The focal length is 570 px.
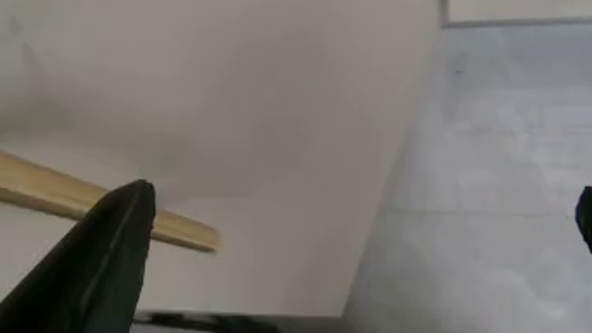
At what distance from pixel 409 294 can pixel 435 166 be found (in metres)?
0.19

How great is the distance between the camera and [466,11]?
635 mm

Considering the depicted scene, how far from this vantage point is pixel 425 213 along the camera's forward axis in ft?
2.58

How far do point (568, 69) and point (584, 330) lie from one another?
0.36m

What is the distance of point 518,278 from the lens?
72.5 centimetres

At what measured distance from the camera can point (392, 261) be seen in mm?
779

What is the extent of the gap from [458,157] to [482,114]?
0.237 feet

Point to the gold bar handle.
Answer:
(12, 178)

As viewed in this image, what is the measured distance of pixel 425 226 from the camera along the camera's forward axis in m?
0.78

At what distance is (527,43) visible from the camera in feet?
2.67

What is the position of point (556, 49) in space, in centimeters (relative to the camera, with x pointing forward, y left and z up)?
(80.1, -37.2, 16.7)

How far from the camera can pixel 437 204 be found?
0.79 meters

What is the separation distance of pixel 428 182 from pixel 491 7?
265 millimetres

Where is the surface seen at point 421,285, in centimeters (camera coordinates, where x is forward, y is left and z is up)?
(75.6, -17.2, -16.4)

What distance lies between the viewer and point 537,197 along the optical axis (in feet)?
2.47
